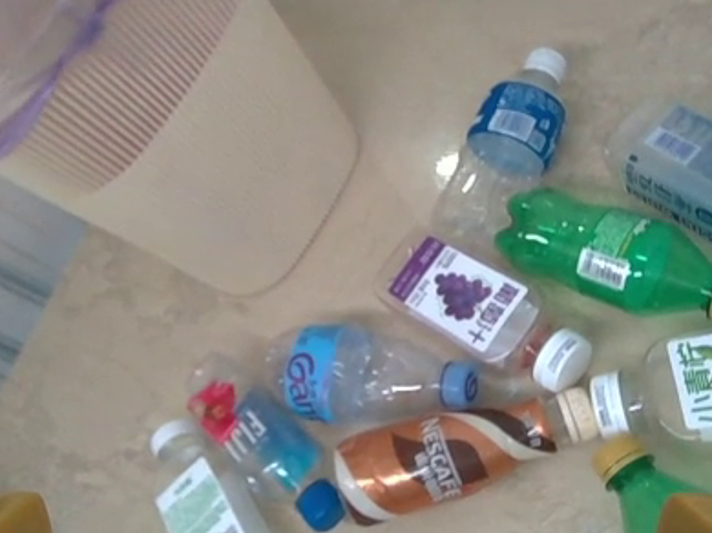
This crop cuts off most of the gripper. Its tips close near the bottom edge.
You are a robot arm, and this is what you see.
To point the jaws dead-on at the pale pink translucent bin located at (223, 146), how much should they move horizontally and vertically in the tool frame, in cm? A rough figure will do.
9 to the left, 8 down
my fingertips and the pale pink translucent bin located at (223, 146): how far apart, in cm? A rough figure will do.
45
